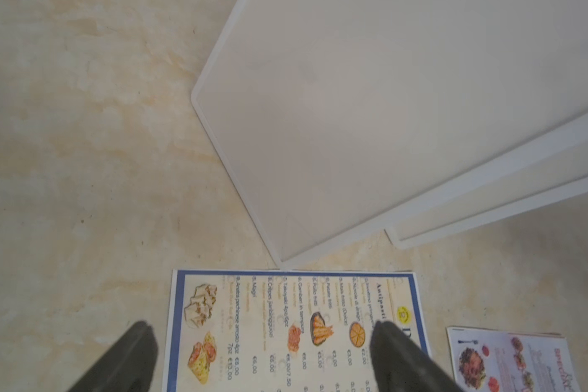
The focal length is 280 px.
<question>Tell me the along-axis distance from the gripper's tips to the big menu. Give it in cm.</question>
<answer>12 cm</answer>
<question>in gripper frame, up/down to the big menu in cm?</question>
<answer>down 18 cm</answer>
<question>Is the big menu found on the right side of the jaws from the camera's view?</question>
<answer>yep</answer>
